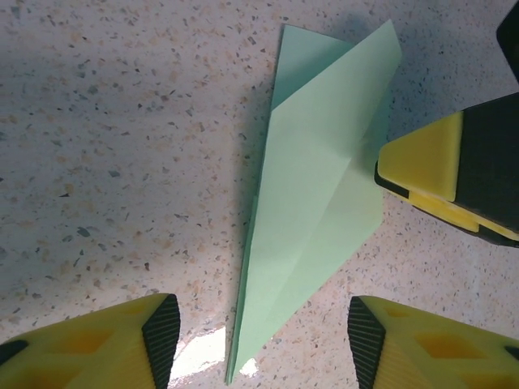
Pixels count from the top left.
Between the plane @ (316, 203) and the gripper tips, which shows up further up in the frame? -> The plane @ (316, 203)
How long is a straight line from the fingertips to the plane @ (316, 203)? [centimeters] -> Approx. 10.0 centimeters
